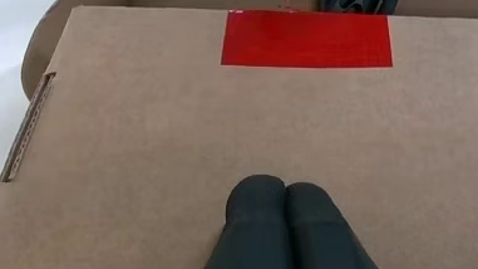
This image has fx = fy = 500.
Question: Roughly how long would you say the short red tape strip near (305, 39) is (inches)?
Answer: I'd say 1.7 inches.

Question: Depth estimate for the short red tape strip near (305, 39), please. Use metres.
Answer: Maybe 0.130 metres.

